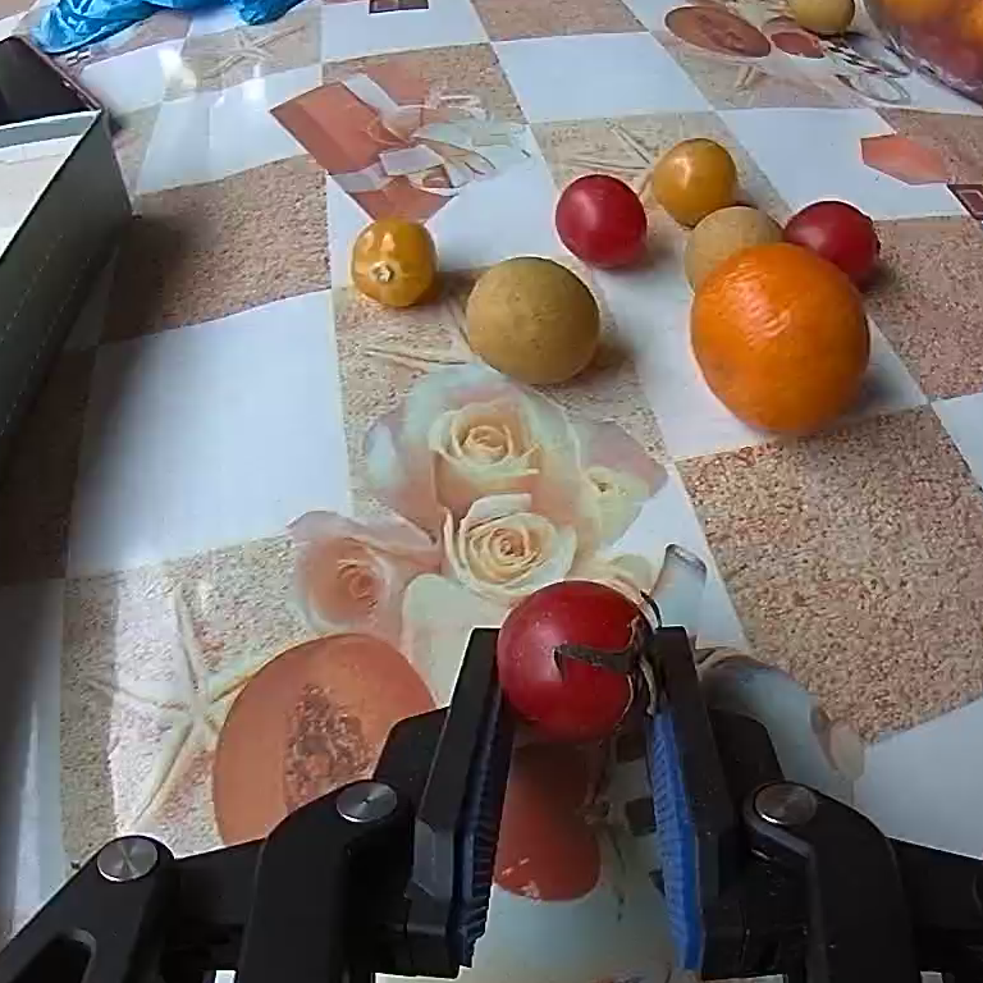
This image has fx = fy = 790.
Of the red tomato at (604, 224) and the small orange fruit at (781, 341), the larger object in real life is the small orange fruit.
Left/right direction to push the small orange fruit at (781, 341) to the tan round fruit at (533, 318): left.
The red tomato at (604, 224), when compared with the small orange fruit at (781, 341) in the photo, sits on the left.
